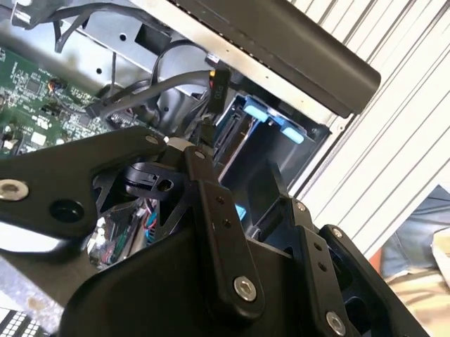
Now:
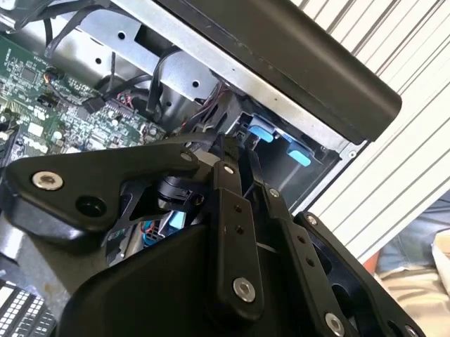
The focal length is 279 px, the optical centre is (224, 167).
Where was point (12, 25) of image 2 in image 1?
[27, 20]
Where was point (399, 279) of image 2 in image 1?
[403, 283]
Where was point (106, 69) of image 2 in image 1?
[106, 79]
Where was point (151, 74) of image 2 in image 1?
[150, 72]
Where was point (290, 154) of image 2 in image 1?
[283, 131]
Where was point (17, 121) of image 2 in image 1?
[21, 131]
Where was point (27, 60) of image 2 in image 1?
[32, 72]
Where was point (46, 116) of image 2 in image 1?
[48, 125]
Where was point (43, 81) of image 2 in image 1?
[47, 91]
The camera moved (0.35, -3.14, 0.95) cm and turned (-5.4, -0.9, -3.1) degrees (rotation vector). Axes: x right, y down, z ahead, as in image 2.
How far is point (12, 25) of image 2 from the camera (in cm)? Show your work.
Match in image 1: (27, 20)
Lens distortion: small
With the camera's turn undone = (27, 20) rotated by (5.4, 0.9, 3.1) degrees = (32, -25)
Parallax in y = -25 - 25 = -50 px
Pixels from centre = -25 - 167 = -192 px
Depth = (focal length · move down - pixels from centre · move ahead) / parallax = (279 · (-3.14) - (-192) · 0.95) / (-50) = (-876.06 - (-182.4)) / (-50) = -693.66 / (-50) = 13.9 cm
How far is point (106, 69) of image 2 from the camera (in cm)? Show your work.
Match in image 1: (106, 79)
Lens distortion: small
With the camera's turn undone = (106, 79) rotated by (5.4, 0.9, 3.1) degrees = (113, 43)
Parallax in y = 43 - 69 = -26 px
Pixels from centre = 43 - 167 = -124 px
Depth = (focal length · move down - pixels from centre · move ahead) / parallax = (279 · (-3.14) - (-124) · 0.95) / (-26) = (-876.06 - (-117.8)) / (-26) = -758.26 / (-26) = 29.2 cm
